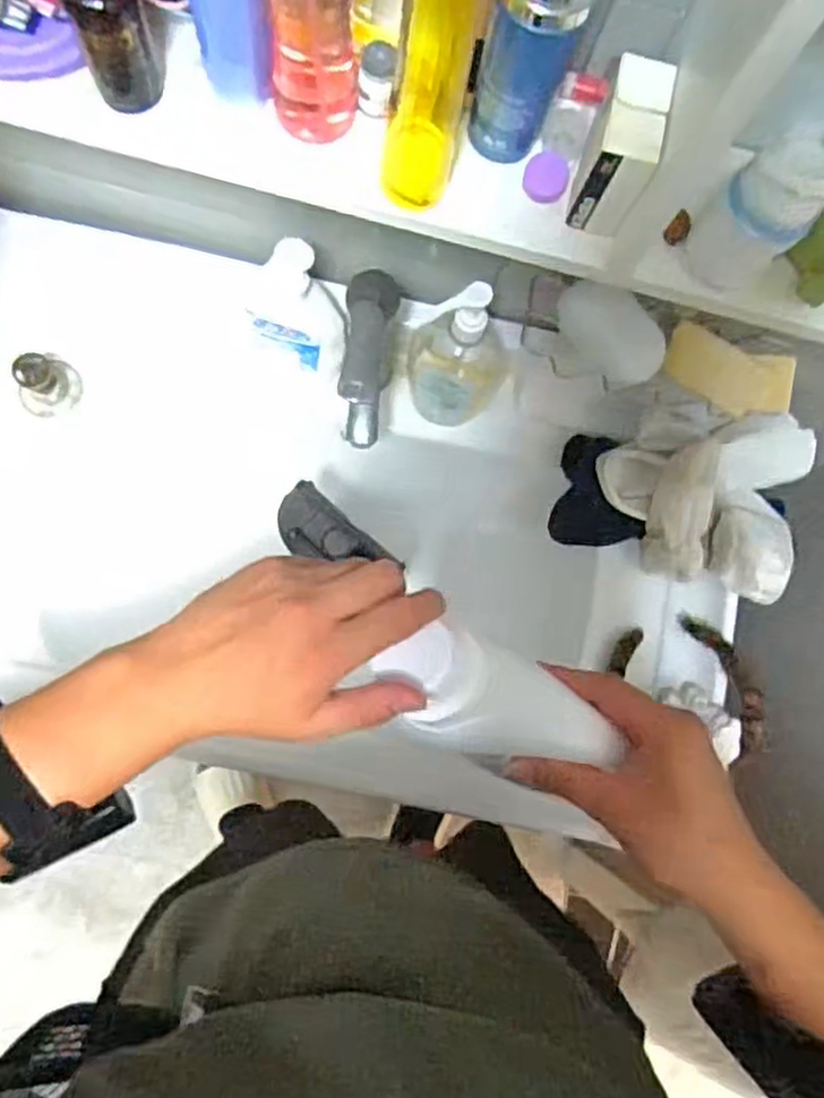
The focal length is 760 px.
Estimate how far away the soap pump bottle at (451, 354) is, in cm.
69.3
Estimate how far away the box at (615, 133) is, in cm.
41.0
